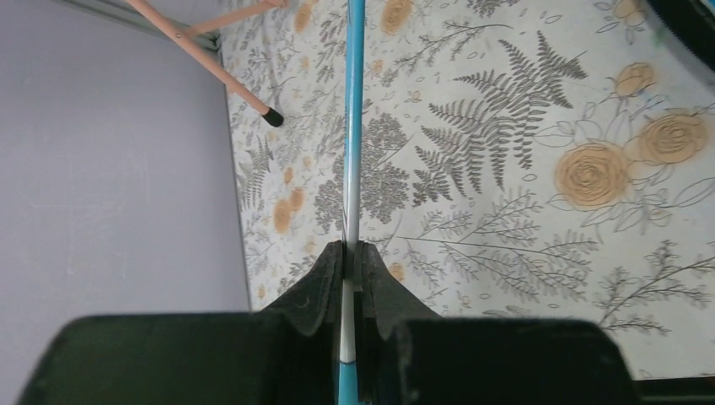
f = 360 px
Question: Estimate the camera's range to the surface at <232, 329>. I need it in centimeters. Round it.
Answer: 3 centimeters

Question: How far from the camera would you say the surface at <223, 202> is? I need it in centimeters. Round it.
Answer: 68 centimeters

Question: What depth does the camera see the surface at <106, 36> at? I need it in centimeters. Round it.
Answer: 65 centimeters

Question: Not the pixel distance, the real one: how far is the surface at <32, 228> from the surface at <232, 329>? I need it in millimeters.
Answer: 623 millimeters

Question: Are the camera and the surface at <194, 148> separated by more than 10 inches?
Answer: Yes

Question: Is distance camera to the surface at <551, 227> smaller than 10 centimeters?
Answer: No

